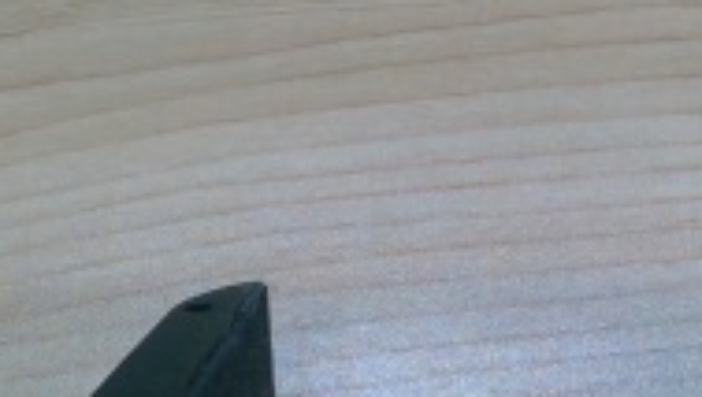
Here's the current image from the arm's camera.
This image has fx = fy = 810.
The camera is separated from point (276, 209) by 128 mm.
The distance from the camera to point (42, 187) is 134 mm.
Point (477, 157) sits 131 mm from the camera.
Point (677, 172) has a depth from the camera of 126 mm.
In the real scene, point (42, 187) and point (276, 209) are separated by 37 mm, point to point.
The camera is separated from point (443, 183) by 128 mm.
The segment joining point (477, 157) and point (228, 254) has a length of 42 mm.
